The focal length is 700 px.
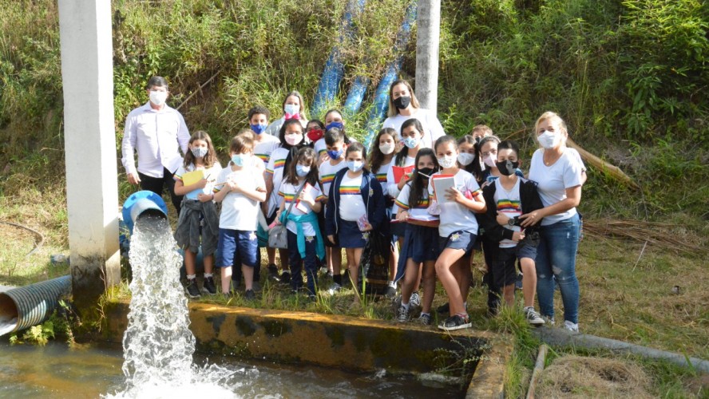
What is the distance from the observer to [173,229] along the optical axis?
27.4 ft

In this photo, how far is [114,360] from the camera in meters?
5.60

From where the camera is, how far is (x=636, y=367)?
461 cm

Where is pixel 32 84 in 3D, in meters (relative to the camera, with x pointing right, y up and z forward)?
(-5.19, 1.85, 11.21)

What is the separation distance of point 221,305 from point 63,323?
4.75 ft

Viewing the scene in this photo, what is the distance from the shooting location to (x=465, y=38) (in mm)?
10469

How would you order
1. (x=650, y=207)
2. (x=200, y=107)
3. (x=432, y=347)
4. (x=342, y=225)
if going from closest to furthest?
(x=432, y=347) → (x=342, y=225) → (x=650, y=207) → (x=200, y=107)

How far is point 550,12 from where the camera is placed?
32.4 ft

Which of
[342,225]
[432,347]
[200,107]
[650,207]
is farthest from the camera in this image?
[200,107]

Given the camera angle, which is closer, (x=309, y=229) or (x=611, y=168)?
(x=309, y=229)

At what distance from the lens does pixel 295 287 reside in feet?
20.5

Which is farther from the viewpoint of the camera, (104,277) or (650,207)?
(650,207)

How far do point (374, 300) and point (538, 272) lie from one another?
145 centimetres

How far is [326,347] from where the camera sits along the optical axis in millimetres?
5410

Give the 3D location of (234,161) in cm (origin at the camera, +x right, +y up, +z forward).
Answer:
(-107, 34, 622)

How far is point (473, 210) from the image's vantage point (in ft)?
17.2

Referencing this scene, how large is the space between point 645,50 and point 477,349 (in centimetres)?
572

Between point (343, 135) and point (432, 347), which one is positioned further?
point (343, 135)

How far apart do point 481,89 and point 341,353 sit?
18.0 feet

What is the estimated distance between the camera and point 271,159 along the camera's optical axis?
21.7ft

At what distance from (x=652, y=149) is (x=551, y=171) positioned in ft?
13.3

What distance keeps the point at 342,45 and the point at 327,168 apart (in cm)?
412

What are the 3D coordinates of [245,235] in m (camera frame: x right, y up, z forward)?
(-0.96, -0.31, 6.16)
